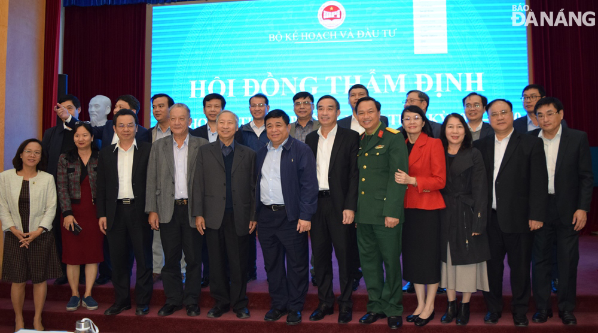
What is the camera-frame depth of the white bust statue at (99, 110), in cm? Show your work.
Opposite edges: (99, 94), (99, 126)
True size across the line of sight ≈ 33.0 cm
Size in pixels = 126 − 94 = 32 px
Focal length ≈ 430 px
Distance from the camera = focal length × true size / size in pixels = 430 × 33.0 / 32 = 443.4 cm
